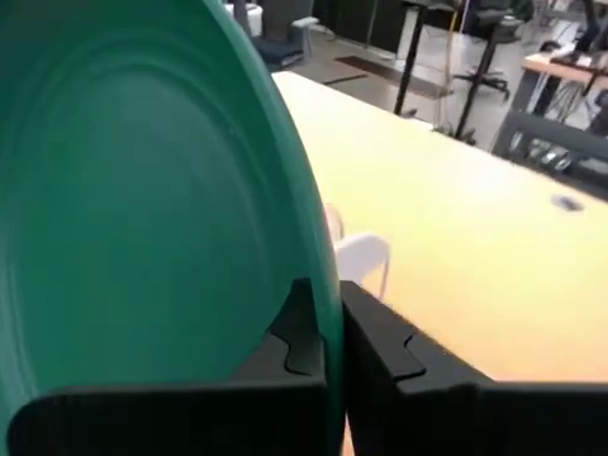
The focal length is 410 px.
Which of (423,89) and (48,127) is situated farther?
(423,89)

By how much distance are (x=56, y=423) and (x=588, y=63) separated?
2686 millimetres

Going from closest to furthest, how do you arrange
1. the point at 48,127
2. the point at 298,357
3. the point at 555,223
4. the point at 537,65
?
1. the point at 298,357
2. the point at 48,127
3. the point at 555,223
4. the point at 537,65

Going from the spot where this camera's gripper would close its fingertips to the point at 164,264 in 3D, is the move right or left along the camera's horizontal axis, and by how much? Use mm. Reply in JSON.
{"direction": "left", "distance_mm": 59}

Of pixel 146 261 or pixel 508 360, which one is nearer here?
pixel 146 261

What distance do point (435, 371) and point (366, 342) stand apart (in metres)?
0.01

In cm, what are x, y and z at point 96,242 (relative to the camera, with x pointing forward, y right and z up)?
(16.3, -8.3, -0.6)

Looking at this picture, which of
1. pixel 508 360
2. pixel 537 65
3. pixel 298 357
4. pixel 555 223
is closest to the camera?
pixel 298 357

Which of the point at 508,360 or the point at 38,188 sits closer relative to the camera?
the point at 38,188

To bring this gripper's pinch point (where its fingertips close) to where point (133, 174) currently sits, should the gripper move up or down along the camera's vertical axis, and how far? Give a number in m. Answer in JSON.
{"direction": "up", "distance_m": 0.038}

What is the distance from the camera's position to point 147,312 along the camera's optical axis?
153 millimetres

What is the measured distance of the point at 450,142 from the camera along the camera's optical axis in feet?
4.08

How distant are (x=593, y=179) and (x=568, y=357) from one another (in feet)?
6.79

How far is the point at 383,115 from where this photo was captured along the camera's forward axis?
53.71 inches

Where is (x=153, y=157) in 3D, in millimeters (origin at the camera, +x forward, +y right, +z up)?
(143, -53, 25)

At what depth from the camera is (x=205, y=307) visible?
0.14 metres

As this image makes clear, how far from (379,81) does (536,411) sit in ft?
14.26

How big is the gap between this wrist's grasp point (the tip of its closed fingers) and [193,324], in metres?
0.06

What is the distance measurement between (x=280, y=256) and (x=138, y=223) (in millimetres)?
64

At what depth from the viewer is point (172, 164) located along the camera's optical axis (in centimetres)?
13.9

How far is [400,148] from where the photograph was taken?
3.815 feet

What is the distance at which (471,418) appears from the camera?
0.04m

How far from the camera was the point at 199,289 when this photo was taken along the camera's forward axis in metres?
0.14

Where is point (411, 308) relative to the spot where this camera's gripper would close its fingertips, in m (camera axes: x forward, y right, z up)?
(0.549, 0.162, -0.110)

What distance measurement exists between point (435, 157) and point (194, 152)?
110.0cm

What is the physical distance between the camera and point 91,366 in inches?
6.59

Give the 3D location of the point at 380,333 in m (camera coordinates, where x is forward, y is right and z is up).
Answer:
(0.075, 0.014, -0.019)
